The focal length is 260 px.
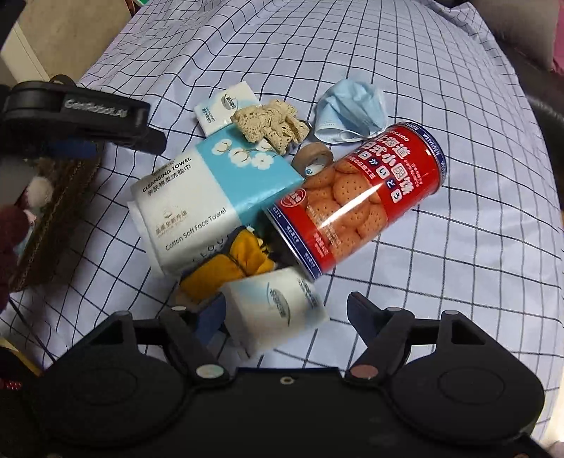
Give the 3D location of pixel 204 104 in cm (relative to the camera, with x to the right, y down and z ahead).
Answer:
(-9.6, -15.1, 27.1)

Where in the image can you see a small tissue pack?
(279,307)

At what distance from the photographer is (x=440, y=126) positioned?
25.9cm

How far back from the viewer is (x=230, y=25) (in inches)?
13.22

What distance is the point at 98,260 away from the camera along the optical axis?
0.240m

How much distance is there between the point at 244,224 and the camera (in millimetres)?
214

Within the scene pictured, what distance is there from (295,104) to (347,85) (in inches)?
2.62

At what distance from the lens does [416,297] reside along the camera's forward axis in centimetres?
20.5

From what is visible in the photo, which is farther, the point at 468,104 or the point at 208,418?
the point at 468,104

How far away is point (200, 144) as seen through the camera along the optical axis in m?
0.230

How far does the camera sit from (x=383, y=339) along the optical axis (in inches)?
3.06

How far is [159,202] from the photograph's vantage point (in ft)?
0.683

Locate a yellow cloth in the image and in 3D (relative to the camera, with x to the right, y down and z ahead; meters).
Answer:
(229, 268), at (-0.043, 0.026, 0.196)

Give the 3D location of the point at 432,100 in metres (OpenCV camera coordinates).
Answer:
(0.190, -0.174, 0.274)

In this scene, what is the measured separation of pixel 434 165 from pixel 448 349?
166 millimetres

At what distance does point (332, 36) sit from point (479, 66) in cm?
29.8

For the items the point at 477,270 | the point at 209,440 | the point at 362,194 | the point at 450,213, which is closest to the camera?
the point at 209,440

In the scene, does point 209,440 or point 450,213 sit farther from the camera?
point 450,213

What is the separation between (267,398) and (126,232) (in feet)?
0.880
